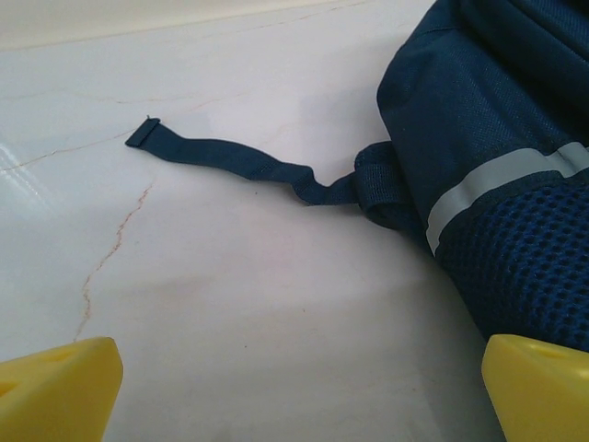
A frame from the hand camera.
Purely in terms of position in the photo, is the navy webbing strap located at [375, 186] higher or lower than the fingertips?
Higher

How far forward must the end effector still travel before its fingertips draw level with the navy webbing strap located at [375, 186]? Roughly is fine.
Roughly 9 cm

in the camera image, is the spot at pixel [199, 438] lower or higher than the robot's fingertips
Lower

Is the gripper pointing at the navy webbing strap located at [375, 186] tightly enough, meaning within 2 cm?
No

